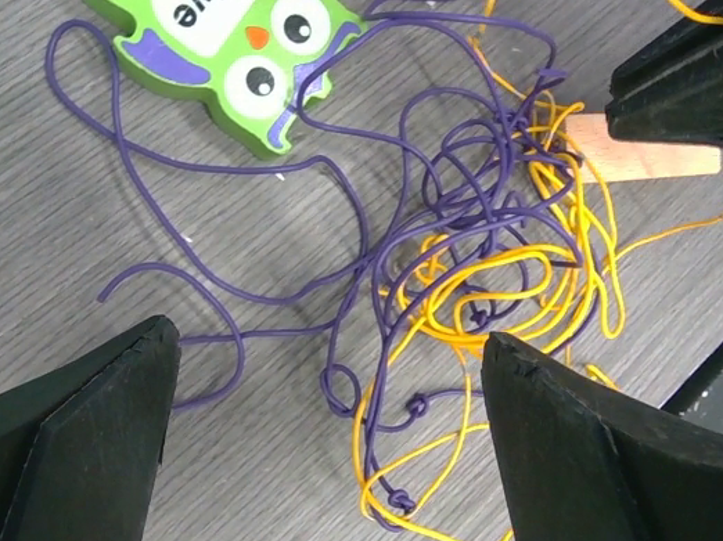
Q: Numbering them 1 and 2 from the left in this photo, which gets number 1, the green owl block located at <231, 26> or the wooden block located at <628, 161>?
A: the green owl block
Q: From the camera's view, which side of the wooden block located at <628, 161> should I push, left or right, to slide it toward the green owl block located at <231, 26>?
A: right
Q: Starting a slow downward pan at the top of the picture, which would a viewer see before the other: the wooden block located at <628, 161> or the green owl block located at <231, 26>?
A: the green owl block
